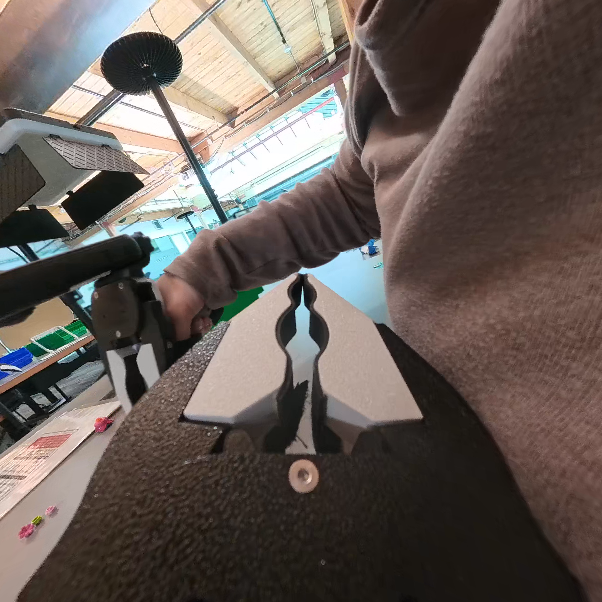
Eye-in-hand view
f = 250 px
| farther from viewpoint the spot at (135, 133) vs the spot at (551, 287) | the spot at (135, 133) |
| direct distance the spot at (463, 188)–the spot at (135, 133) | 651 cm |
| depth to the spot at (339, 446) | 18 cm |
| the spot at (491, 412) depth value | 8 cm |
| depth reading for the spot at (102, 568) | 4 cm |
| the spot at (463, 188) distance to camera | 7 cm |
| sensor-to-spot at (443, 181) distance | 7 cm |
